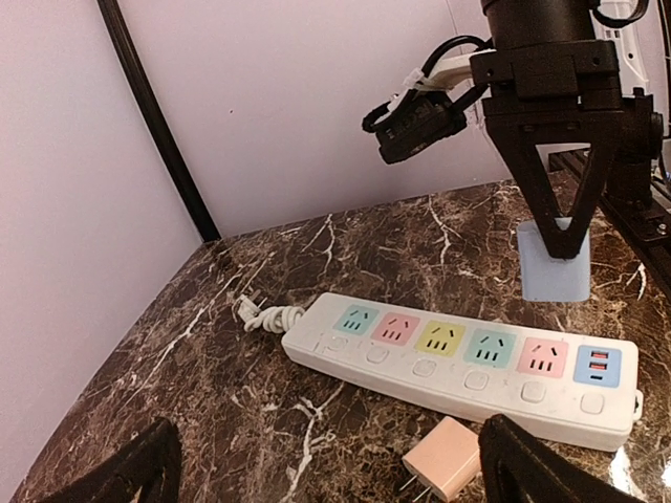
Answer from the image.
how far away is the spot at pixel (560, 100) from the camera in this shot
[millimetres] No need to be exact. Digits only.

117

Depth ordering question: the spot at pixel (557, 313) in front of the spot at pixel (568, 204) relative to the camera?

Yes

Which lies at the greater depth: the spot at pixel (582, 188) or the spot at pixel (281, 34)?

spot at pixel (281, 34)

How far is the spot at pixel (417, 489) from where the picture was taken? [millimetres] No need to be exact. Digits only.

198

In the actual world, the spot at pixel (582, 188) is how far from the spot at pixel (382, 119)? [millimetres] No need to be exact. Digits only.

116

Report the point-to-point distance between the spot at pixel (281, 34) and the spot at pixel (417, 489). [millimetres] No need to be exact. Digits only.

653

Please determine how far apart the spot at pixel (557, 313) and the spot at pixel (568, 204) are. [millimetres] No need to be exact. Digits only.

208

